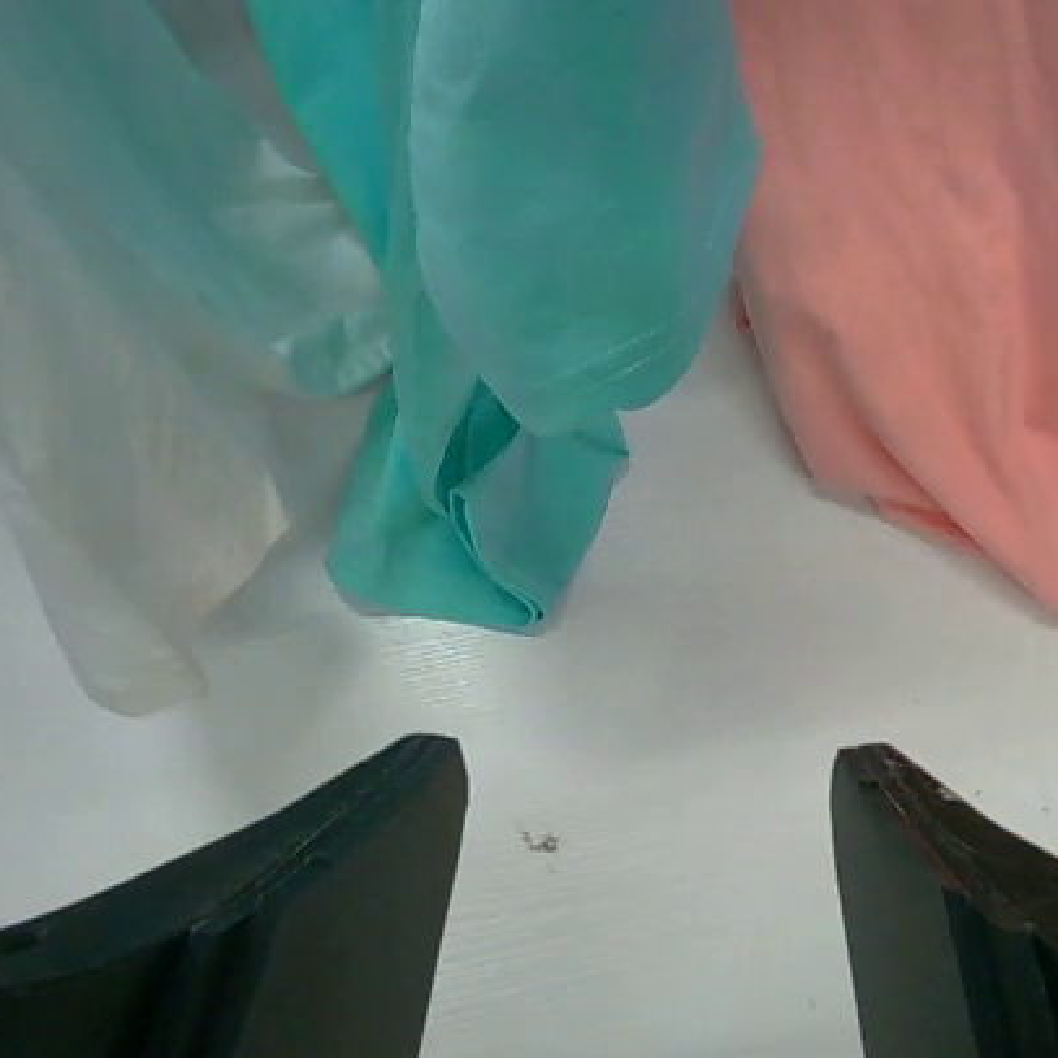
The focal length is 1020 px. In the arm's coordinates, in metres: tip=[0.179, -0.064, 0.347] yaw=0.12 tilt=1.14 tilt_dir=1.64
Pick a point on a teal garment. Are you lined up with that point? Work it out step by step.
Teal garment: at (539, 167)
Going straight down, the gripper lands at: (584, 859)
Gap right in the image ≈ -0.023 m
Gap up in the image ≈ 0.137 m
Image right, in the arm's axes = (cos(yaw), sin(yaw)) = (cos(0.12), sin(0.12)) = (0.993, 0.120)
Image up, in the arm's axes = (-sin(yaw), cos(yaw)) = (-0.120, 0.993)
Move = gap right × image right + gap up × image up = -0.023 × (0.993, 0.120) + 0.137 × (-0.120, 0.993) = (-0.039, 0.133) m
Target = tip + move = (0.179, -0.064) + (-0.039, 0.133) = (0.140, 0.069) m
Length of the move = √((-0.039)² + 0.133²) = 0.139 m
Lined up (within 0.02 m)? 0.139 ≥ 0.02, so no
